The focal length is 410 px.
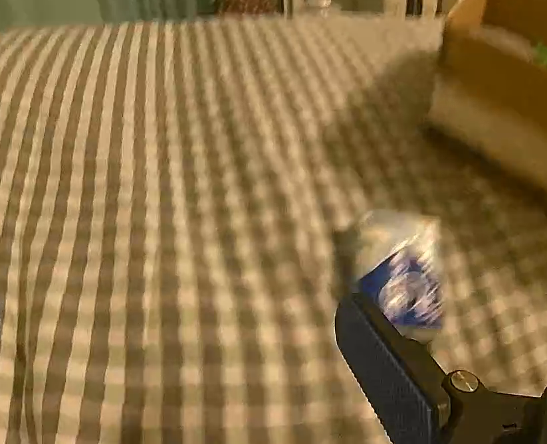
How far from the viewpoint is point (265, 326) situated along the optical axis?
7.42 inches

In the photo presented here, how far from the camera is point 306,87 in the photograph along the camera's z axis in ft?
1.074

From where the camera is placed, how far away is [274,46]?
36.8cm

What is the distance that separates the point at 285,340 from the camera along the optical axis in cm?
18.4

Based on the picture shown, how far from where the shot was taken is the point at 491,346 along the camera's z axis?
20.1 centimetres

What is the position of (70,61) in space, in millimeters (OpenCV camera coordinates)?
(-187, -152, 329)

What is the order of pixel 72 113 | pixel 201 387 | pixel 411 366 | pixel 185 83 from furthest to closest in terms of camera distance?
pixel 185 83 → pixel 72 113 → pixel 201 387 → pixel 411 366

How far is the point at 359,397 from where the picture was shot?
17.2 cm

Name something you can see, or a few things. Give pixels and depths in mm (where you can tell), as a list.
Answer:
- pack (402, 275): 207 mm
- box (542, 103)

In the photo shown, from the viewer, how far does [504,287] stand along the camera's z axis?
223 mm

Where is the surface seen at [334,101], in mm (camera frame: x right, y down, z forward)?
(52, -94, 318)

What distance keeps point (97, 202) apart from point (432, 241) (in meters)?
0.202

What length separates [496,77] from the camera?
22.1cm

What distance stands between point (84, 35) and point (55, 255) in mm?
293

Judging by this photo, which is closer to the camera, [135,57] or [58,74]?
[58,74]

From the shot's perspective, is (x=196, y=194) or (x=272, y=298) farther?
(x=196, y=194)

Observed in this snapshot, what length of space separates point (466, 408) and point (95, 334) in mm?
164

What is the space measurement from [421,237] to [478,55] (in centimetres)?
11.8
